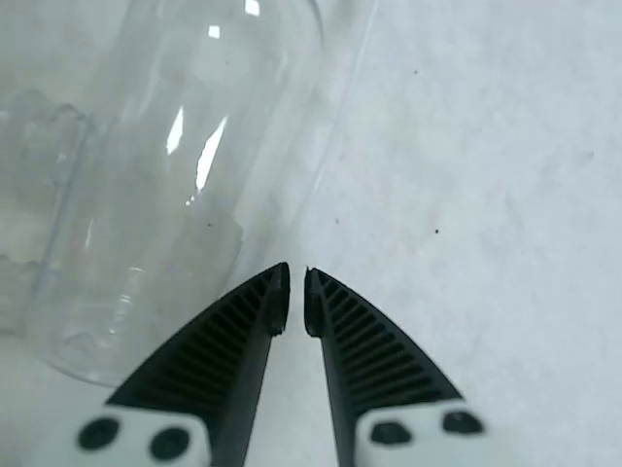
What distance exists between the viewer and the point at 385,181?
0.137 m

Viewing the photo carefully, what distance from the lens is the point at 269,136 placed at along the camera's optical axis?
131mm

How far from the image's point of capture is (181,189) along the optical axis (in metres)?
0.131

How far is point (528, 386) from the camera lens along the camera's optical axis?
155 mm

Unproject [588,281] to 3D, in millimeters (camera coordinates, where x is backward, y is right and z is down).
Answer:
(-150, 92, 16)

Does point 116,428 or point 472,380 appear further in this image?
point 472,380

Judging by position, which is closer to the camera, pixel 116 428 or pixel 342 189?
pixel 116 428

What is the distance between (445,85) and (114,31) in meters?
0.097

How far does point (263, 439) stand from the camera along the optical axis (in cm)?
15.0

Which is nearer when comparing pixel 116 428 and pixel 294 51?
pixel 116 428

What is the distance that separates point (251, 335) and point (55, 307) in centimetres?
6.9

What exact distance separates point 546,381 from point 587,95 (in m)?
0.097

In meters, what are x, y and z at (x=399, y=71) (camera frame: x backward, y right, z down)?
(-0.132, 0.024, -0.049)

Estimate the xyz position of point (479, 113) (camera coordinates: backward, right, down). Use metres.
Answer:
(-0.137, 0.050, -0.037)

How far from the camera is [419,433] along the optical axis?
74mm

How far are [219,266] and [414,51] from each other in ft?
0.289

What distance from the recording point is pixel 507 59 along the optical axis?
5.32 inches

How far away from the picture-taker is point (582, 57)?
137 mm

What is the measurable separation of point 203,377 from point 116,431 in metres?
0.020

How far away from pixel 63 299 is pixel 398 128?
114mm

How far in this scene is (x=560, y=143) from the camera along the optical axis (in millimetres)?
141
